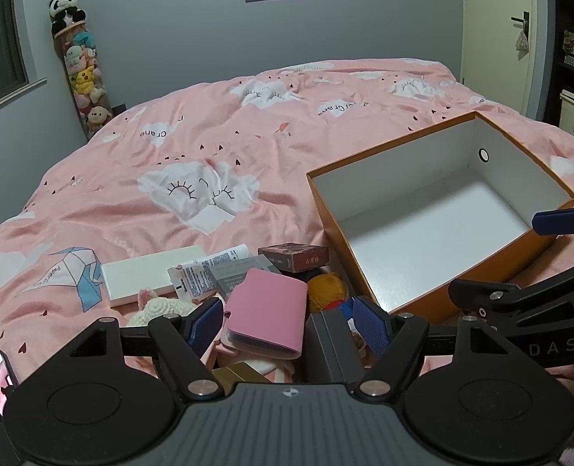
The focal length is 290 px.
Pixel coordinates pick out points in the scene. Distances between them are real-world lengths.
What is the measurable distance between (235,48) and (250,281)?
210.3 cm

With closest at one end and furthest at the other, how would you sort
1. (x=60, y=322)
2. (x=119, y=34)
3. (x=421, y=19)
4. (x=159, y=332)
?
1. (x=159, y=332)
2. (x=60, y=322)
3. (x=119, y=34)
4. (x=421, y=19)

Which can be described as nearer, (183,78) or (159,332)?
(159,332)

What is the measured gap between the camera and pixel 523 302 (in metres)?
0.091

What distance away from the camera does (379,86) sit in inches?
36.57

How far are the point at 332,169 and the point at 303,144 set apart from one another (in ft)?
0.616

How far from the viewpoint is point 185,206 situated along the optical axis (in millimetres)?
507

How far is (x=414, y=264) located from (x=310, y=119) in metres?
0.540

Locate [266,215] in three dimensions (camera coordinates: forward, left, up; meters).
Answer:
(0.486, 0.034, 0.029)

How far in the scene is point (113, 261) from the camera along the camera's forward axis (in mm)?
366

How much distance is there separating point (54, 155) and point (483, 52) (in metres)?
3.401

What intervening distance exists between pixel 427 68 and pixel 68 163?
1.524m

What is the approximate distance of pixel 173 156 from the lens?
2.173 feet

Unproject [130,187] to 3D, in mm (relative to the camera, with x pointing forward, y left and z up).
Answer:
(494, 296, 87)

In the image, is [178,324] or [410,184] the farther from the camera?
[410,184]

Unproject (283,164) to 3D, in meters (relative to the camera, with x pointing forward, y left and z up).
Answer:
(0.537, 0.007, 0.129)

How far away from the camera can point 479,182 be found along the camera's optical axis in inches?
16.25

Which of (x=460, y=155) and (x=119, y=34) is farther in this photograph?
(x=119, y=34)

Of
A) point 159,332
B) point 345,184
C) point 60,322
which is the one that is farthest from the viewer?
point 345,184

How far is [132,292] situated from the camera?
12.69 inches

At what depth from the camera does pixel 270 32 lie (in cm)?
178.5

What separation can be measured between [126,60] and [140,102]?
380mm

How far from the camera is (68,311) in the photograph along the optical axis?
0.861 feet
